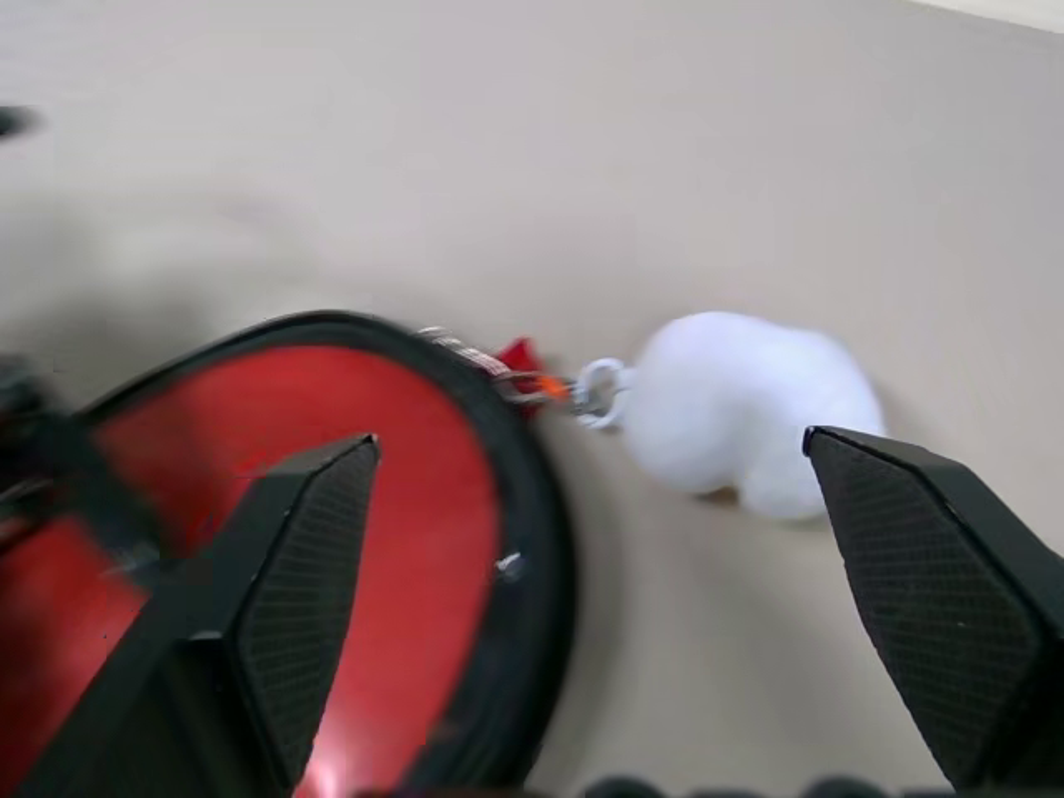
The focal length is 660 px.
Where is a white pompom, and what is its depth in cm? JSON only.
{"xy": [725, 386], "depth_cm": 16.9}
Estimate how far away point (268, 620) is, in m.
0.064
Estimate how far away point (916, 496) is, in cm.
7.6
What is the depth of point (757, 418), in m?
0.165
